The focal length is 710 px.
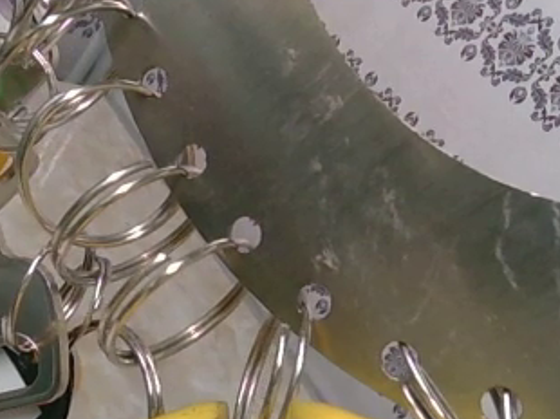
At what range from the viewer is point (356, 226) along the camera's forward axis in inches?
3.44

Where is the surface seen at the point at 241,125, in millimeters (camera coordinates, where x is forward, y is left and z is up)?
(92, 5, 11)

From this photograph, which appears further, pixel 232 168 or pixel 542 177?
pixel 542 177

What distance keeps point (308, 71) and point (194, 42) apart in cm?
1.9

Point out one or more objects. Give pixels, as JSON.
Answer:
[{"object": "hoop plate", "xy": [436, 215]}]

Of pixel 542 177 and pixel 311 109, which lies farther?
pixel 542 177

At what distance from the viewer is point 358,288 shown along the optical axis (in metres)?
0.088

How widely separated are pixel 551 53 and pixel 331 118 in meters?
0.555

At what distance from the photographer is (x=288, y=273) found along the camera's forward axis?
3.58 inches

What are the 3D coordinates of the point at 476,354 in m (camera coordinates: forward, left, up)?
(0.085, -0.023, -0.017)

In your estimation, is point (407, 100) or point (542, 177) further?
point (407, 100)

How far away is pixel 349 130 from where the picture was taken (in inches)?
3.40

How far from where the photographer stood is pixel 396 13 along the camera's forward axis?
2.196ft

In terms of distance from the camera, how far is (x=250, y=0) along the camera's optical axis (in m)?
0.093

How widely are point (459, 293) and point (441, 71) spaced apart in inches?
23.03

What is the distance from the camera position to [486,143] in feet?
2.008

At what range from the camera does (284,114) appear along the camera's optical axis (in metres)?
0.089
